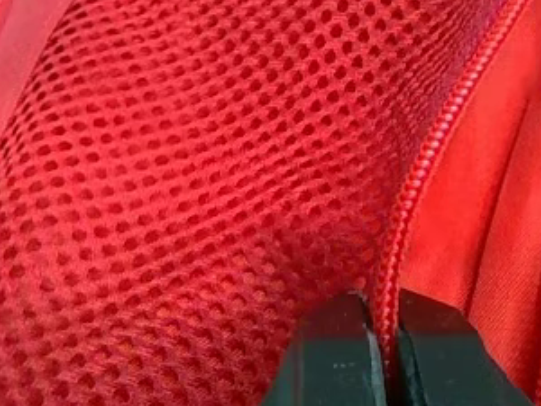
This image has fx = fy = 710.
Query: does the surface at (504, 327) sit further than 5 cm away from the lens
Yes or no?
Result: Yes
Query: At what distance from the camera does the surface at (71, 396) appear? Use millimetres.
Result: About 100 mm
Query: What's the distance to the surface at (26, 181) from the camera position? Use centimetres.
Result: About 12.6 cm
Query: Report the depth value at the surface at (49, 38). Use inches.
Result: About 5.7 in
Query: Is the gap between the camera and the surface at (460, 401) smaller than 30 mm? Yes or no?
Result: No
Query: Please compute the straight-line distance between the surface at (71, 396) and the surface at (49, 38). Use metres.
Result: About 0.077 m
